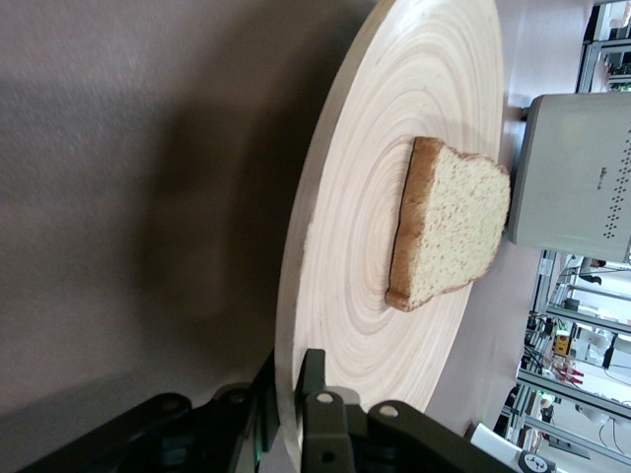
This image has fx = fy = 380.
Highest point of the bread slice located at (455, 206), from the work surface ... 4.8 cm.
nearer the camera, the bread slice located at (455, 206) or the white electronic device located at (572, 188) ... The bread slice.
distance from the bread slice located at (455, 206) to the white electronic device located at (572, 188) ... 39.4 cm.
